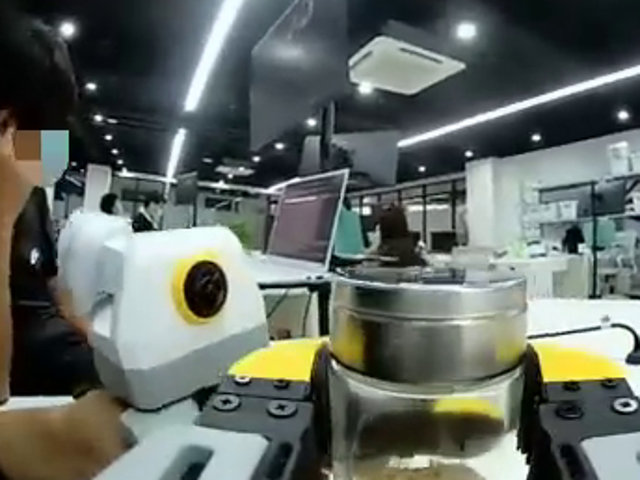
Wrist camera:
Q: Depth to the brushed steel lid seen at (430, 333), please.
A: Relative to the camera, the brushed steel lid seen at (430, 333) sits at a depth of 9cm.
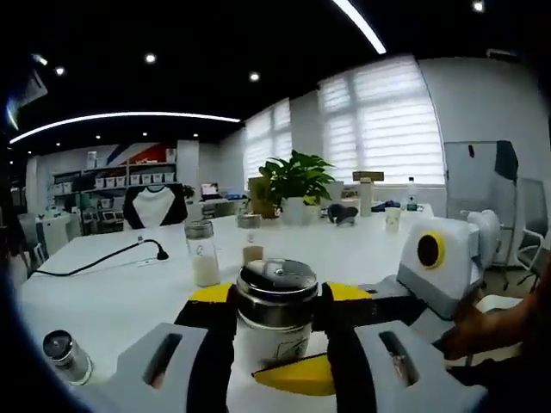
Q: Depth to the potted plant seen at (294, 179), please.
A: Relative to the camera, the potted plant seen at (294, 179) sits at a depth of 86cm.
